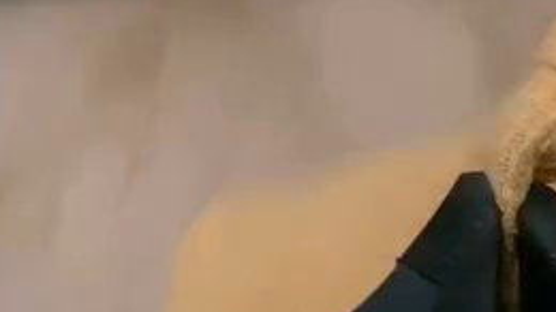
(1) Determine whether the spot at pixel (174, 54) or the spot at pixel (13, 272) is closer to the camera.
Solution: spot at pixel (13, 272)
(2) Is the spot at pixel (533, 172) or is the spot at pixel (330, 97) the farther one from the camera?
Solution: spot at pixel (330, 97)
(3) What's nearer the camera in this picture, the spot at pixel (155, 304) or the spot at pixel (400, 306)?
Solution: spot at pixel (400, 306)
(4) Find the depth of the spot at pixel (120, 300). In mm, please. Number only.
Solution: 351
